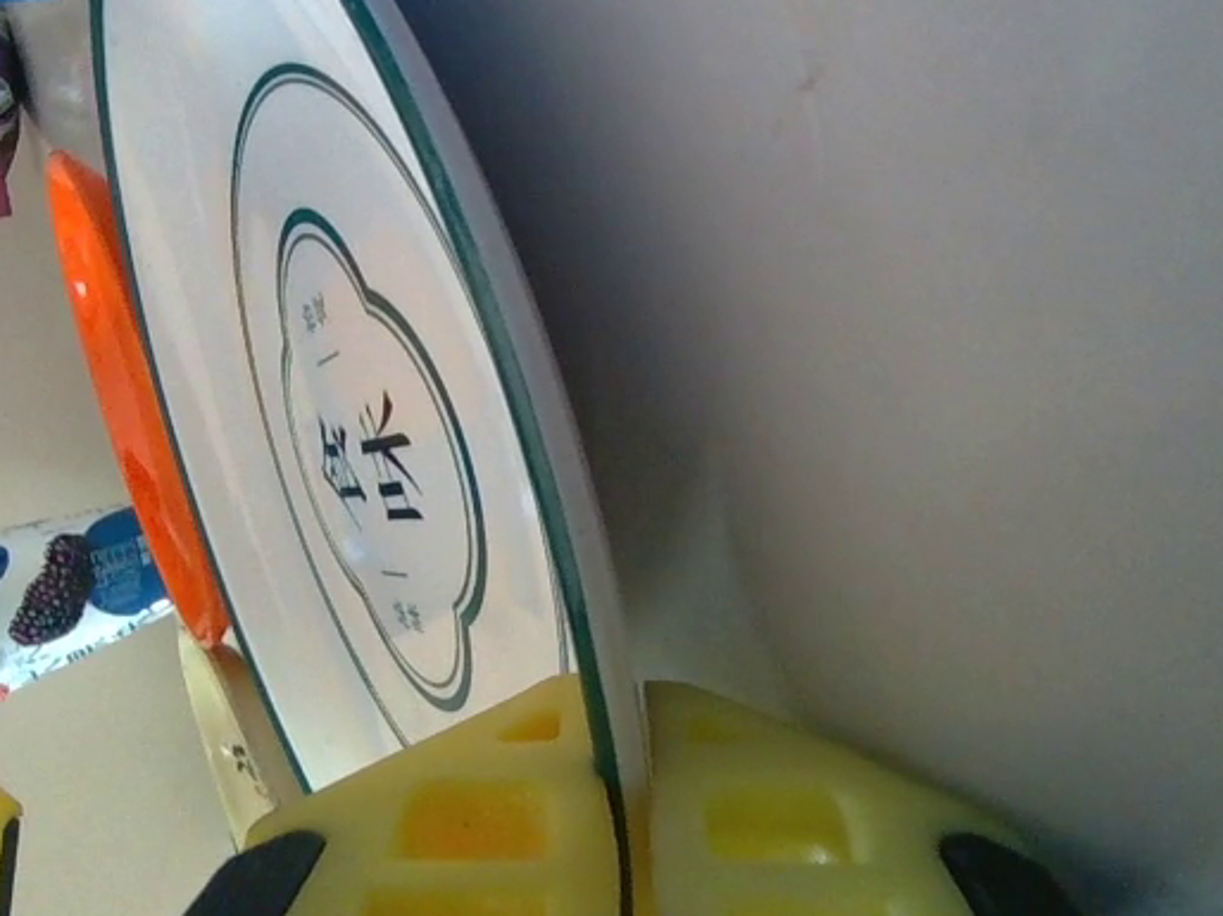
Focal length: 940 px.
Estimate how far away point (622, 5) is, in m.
0.074
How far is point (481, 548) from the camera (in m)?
0.115
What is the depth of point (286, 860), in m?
0.060
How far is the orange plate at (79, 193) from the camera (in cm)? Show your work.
True size ≈ 14.8 cm
Opposite edges: (63, 153), (200, 641)
Apparent size = sqrt((200 - 63)^2 + (641 - 153)^2) = 507 px
Depth = focal length * true size / apparent size = 940 * 14.8 / 507 = 27.4 cm
